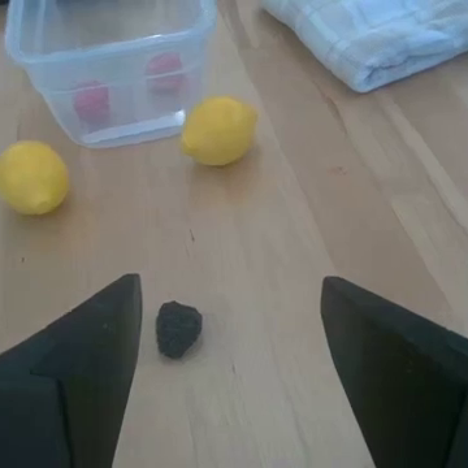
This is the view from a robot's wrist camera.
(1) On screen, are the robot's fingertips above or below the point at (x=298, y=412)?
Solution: The robot's fingertips appear above the point at (x=298, y=412) in the photo.
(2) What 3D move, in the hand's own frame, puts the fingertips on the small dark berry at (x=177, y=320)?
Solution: You'd move 2.1 cm to the left, 5.8 cm down and 8.5 cm forward.
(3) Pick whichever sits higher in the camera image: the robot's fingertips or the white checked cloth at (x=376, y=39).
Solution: In the camera image, the white checked cloth at (x=376, y=39) appears higher than the robot's fingertips.
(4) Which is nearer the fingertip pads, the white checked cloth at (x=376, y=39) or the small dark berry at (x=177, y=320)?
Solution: Should be the small dark berry.
